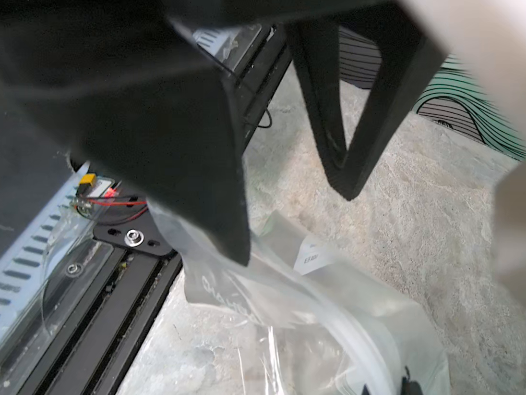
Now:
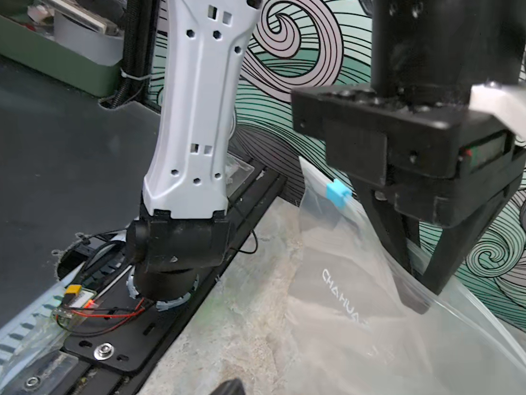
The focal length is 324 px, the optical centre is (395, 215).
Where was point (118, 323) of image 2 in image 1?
[141, 210]
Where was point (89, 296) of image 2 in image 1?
[107, 184]
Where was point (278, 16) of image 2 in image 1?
out of view
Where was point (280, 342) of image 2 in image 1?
[315, 219]
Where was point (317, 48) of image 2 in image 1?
out of view
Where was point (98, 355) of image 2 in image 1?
[129, 242]
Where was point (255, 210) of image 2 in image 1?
[269, 78]
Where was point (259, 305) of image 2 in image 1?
[288, 183]
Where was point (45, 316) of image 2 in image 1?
[67, 207]
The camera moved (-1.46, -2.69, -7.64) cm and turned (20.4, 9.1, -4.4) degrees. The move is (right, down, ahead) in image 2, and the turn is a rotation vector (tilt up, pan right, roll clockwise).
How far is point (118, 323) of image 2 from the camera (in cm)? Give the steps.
Same point in image 1: (141, 210)
Lens distortion: small, but non-square pixels can throw off triangulation
Estimated depth ≈ 35.2 cm
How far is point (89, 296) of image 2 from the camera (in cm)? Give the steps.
Same point in image 1: (107, 184)
Lens distortion: small
Corrected for the turn = (107, 184) rotated by (-20.4, -9.1, 4.4) degrees = (-9, 277)
Shift in x = -9 - 89 = -98 px
Pixels from centre = -9 - 395 = -404 px
Depth = (focal length · move right - pixels from centre · move ahead) / shift = (324 · (-1.46) - (-404) · (-7.64)) / (-98) = (-473.04 - 3086.56) / (-98) = -3559.6 / (-98) = 36.3 cm
